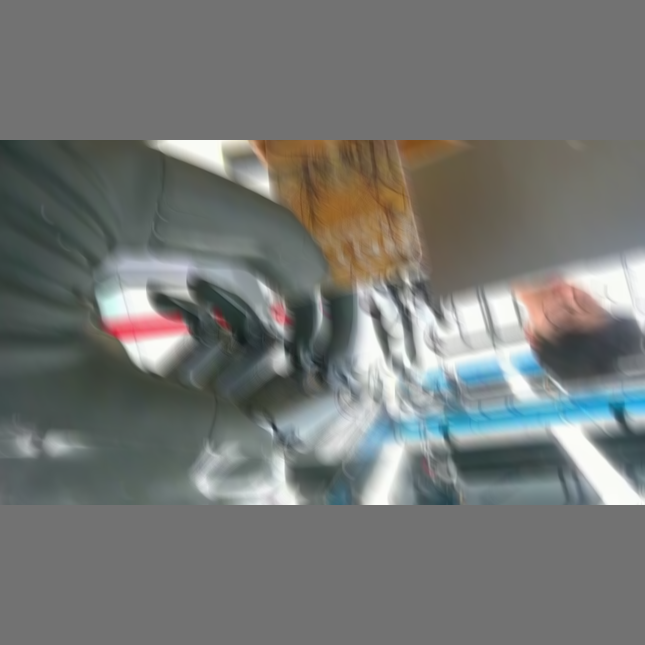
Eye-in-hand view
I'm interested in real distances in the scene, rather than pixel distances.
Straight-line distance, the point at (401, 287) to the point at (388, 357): 1.5 ft.
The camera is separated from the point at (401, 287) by 7.0 ft.
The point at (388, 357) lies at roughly 6.6 ft from the camera.
